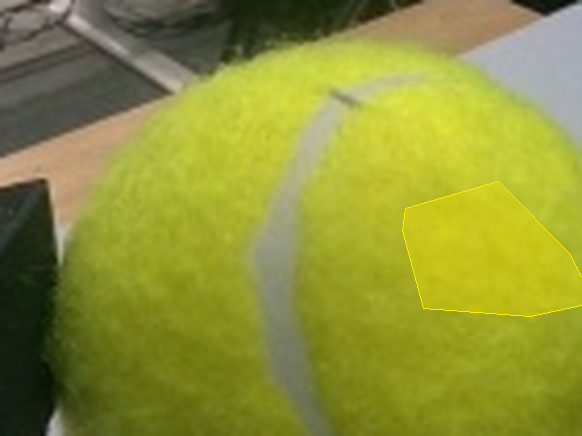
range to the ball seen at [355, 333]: 0.084 metres
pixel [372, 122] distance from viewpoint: 0.091 metres
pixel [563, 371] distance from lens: 0.088 metres
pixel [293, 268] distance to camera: 0.086 metres
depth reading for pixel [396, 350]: 0.084 metres
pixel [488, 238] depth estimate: 0.088 metres
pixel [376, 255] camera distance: 0.086 metres
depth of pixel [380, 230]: 0.086 metres
